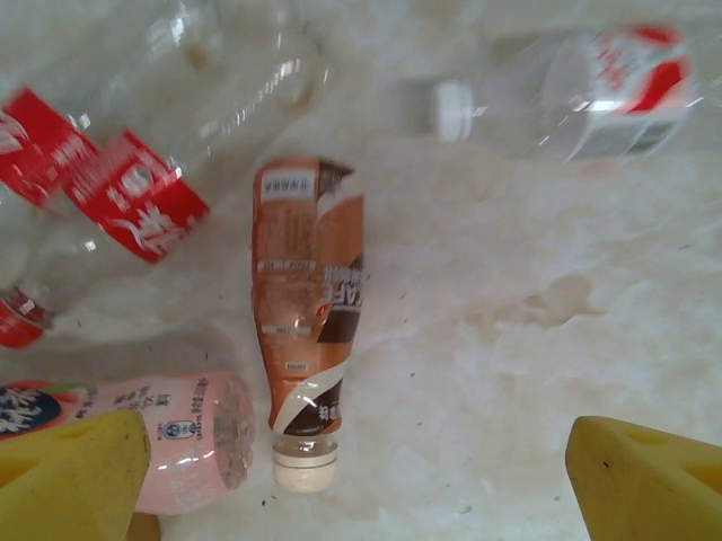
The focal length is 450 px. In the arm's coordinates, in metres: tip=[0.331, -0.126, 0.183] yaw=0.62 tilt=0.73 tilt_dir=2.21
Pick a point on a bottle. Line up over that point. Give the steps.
Bottle: at (615, 90)
Going straight down, the gripper lands at: (359, 414)
Error right in the image ≈ 0.125 m
Error up in the image ≈ 0.154 m
Image right, in the arm's axes = (cos(yaw), sin(yaw)) = (cos(0.62), sin(0.62)) = (0.814, 0.581)
Image up, in the arm's axes = (-sin(yaw), cos(yaw)) = (-0.581, 0.814)
Move = error right · image right + error up · image up = 0.125 · (0.814, 0.581) + 0.154 · (-0.581, 0.814) = (0.012, 0.198) m
New position = tip + move = (0.331, -0.126) + (0.012, 0.198) = (0.343, 0.072) m
Distance to move = √(0.012² + 0.198²) = 0.198 m
Lined up before the move (within 0.02 m)? 0.198 ≥ 0.02, so no
